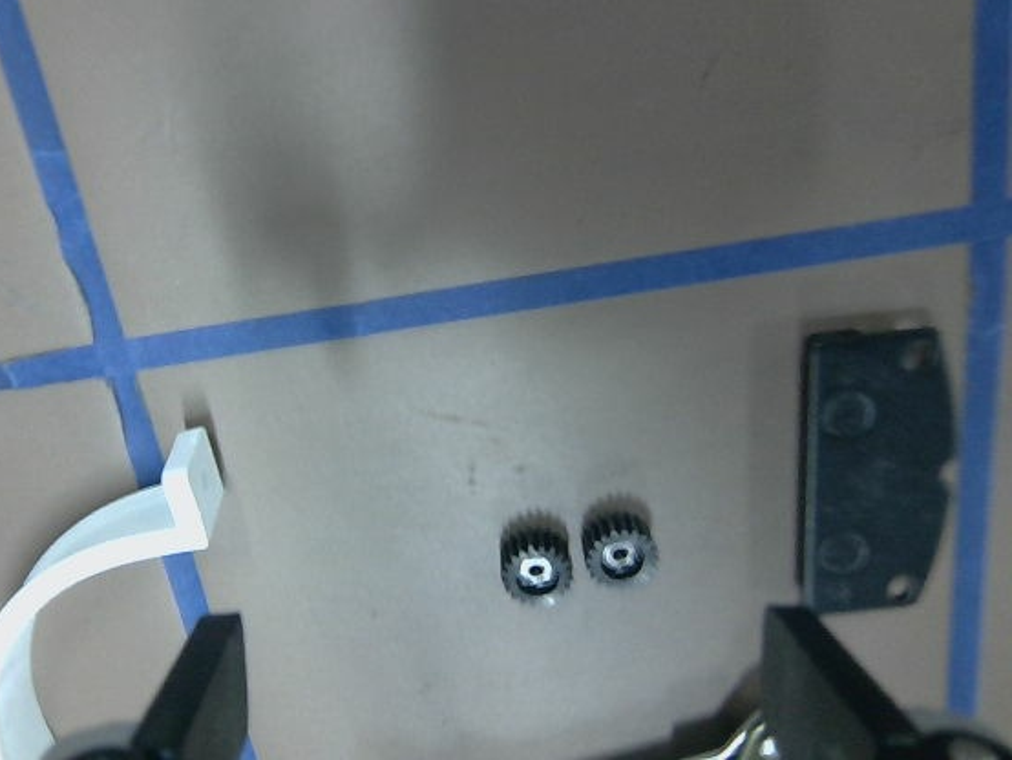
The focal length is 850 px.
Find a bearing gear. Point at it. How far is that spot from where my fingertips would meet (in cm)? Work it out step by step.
Where the fingertips would meet: pixel (497, 627), depth ≈ 16.0 cm
Bearing gear: pixel (620, 548), depth ≈ 26.4 cm
Forward = object depth - fingertip depth = 26.4 - 16.0 = 10.4 cm
Right of the fingertips ≈ 4.6 cm
Down from the fingertips ≈ 1.3 cm
Total distance = √(forward² + right² + down²) = √(10.4² + 4.6² + 1.3²) = 11.4 cm
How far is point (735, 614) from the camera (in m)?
0.28
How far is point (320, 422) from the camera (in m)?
0.26
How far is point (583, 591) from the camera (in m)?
0.28
